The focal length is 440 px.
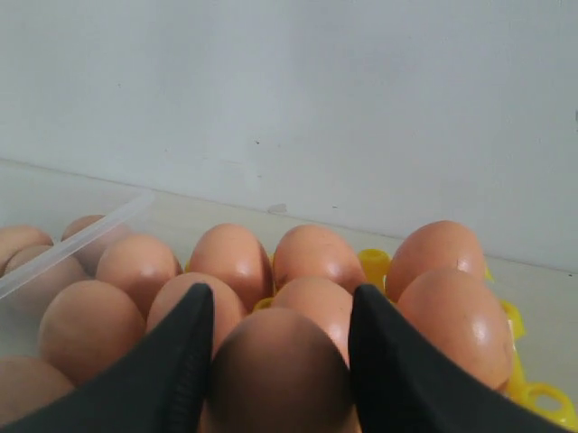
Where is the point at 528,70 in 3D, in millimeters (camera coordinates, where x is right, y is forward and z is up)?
(136, 253, 72)

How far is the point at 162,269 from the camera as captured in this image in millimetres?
227

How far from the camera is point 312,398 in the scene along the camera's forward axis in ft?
0.32

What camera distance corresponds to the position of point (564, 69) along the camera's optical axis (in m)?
0.24

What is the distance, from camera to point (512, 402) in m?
0.07

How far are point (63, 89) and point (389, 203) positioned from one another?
0.38 metres

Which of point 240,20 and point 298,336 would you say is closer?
point 298,336

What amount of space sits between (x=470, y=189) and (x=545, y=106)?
0.220 ft

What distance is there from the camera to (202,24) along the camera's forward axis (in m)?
0.36

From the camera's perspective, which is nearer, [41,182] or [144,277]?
[144,277]

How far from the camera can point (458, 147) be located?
29.1 cm

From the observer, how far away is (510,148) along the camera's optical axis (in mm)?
275

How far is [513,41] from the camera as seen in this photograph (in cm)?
25.1

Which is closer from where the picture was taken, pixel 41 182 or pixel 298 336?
pixel 298 336

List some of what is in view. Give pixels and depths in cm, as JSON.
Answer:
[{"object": "brown egg", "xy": [280, 370], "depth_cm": 9.7}]

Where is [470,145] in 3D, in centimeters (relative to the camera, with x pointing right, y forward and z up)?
(11.7, 28.7, 3.4)

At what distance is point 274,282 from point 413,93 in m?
0.16

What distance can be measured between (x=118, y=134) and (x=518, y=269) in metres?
0.40
